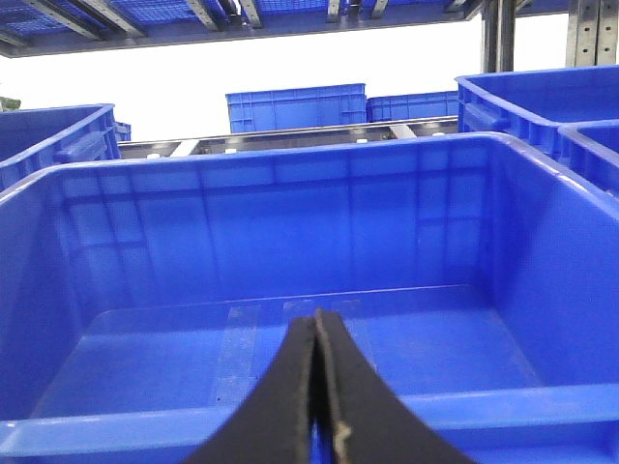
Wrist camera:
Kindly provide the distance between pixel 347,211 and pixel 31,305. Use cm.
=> 28.4 cm
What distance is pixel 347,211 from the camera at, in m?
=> 0.461 m
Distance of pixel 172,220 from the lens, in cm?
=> 46.1 cm
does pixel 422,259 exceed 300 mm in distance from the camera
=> yes
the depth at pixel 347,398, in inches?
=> 3.0 in
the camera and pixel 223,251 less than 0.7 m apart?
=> yes
